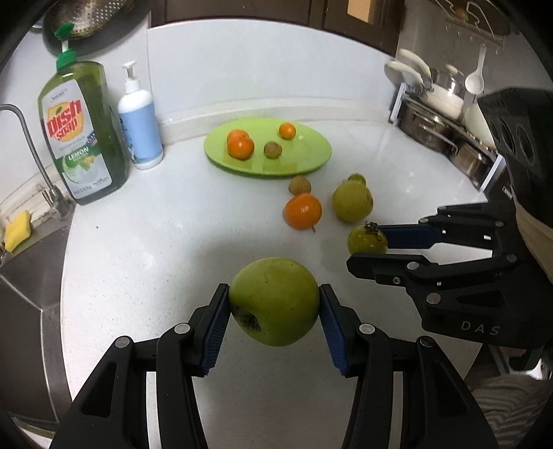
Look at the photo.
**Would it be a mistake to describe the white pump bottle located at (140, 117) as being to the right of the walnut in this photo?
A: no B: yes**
B

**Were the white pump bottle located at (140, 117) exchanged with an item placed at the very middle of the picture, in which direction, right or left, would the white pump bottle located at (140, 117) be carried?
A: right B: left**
A

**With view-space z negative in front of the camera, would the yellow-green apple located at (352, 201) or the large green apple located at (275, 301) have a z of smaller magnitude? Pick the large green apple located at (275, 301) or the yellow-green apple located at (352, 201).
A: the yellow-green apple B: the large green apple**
B

